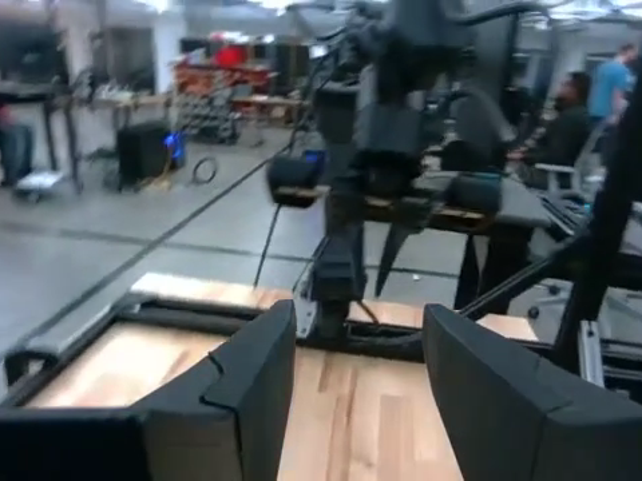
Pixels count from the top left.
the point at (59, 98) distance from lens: 3721 millimetres
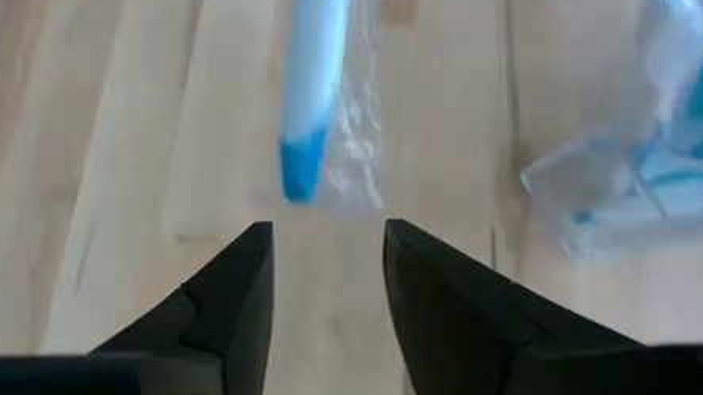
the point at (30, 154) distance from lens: 257 millimetres
